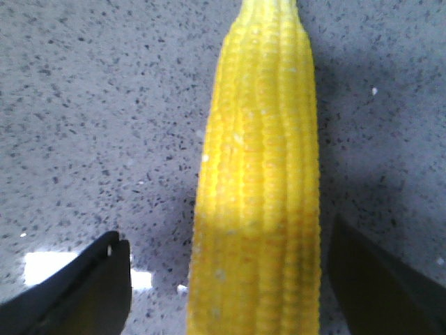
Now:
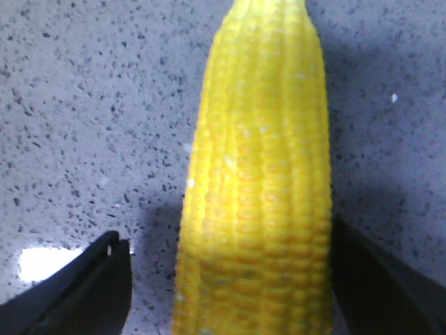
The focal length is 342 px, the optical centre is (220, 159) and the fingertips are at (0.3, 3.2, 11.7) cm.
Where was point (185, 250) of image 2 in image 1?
[201, 211]
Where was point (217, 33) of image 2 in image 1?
[226, 37]
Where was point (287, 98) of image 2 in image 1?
[283, 87]
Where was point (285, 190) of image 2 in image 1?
[281, 159]
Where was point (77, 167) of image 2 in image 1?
[106, 150]
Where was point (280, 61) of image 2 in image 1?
[277, 58]
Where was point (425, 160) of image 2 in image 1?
[401, 144]
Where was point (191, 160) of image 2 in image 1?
[205, 140]
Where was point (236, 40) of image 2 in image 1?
[242, 42]
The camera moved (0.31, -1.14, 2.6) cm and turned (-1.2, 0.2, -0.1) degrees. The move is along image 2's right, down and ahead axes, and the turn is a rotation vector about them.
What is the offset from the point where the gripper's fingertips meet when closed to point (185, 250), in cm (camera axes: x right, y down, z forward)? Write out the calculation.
In image 1: (201, 211)
Lens distortion: small
Corrected for the turn = (201, 211) rotated by (1.2, -0.2, 0.1) degrees = (200, 204)
Shift in y = 204 - 250 = -46 px
Pixels from centre = 204 - 159 = 45 px
Depth = (focal length · move down - pixels from centre · move ahead) / shift = (342 · (-1.14) - 45 · 2.6) / (-46) = (-389.88 - 117) / (-46) = -506.88 / (-46) = 11.0 cm
Right of the camera = (x - centre x) · depth / focal length = (185 - 220) · 11.0 / 342 = -1.1 cm
Down from the camera = (y - centre y) · depth / focal length = (250 - 159) · 11.0 / 342 = 2.9 cm
Offset = (right, down, depth) - fingertips = (-1.1, 2.9, 11.0) - (0.3, 3.2, 11.7) = (-1.4, -0.3, -0.7) cm
Between the fingers? yes
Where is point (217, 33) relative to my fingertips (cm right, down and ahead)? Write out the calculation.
In image 1: (226, 37)
Lens distortion: small
Corrected for the turn = (226, 37) rotated by (1.2, -0.2, 0.1) degrees = (225, 29)
Shift in x = 225 - 217 = 8 px, too small to triangulate
Estimated depth ≈ 12.3 cm
Right of the camera = (x - centre x) · depth / focal length = (217 - 220) · 12.3 / 342 = -0.1 cm
Down from the camera = (y - centre y) · depth / focal length = (33 - 159) · 12.3 / 342 = -4.5 cm
Offset = (right, down, depth) - fingertips = (-0.1, -4.5, 12.3) - (0.3, 3.2, 11.7) = (-0.4, -7.7, 0.6) cm
Between the fingers? no
